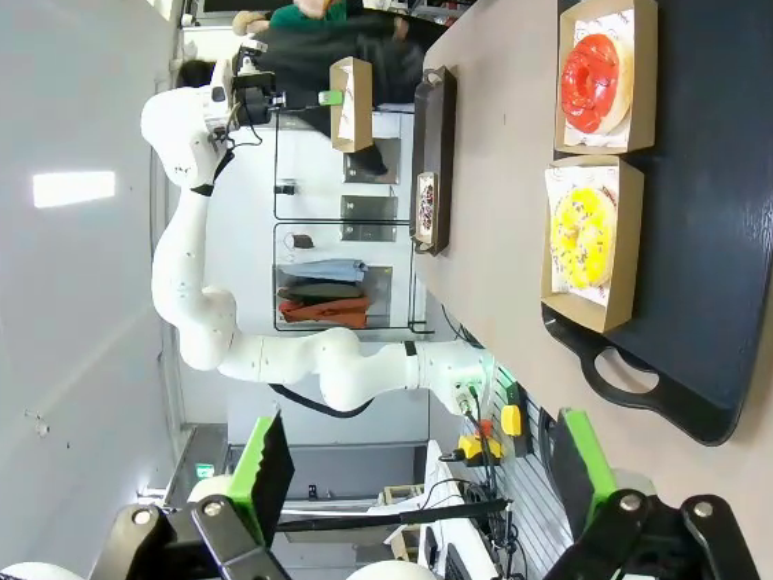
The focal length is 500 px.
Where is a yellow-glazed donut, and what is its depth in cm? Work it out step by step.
Pixel: (582, 221)
Endpoints: (583, 187), (583, 287)
Span in the image = 287 − 187 = 100 px
True span ≈ 9.0 cm
Depth = focal length × true span ÷ span in the image = 500 × 9.0 ÷ 100 = 45.0 cm
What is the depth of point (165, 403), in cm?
398.3
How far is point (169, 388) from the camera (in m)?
4.083
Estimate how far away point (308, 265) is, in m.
4.384
